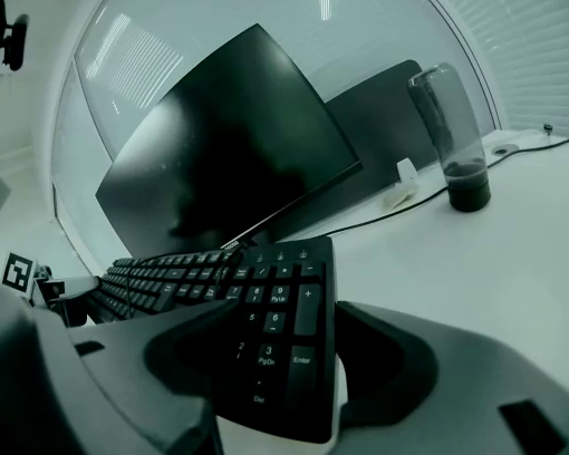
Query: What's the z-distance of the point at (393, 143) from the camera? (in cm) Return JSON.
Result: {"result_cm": 30.5}
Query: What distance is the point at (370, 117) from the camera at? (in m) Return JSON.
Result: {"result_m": 0.290}
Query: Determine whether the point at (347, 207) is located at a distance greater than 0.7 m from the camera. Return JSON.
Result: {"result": false}
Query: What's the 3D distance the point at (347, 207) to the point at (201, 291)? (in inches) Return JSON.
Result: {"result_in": 14.8}
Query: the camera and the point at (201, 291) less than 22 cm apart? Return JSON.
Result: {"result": true}
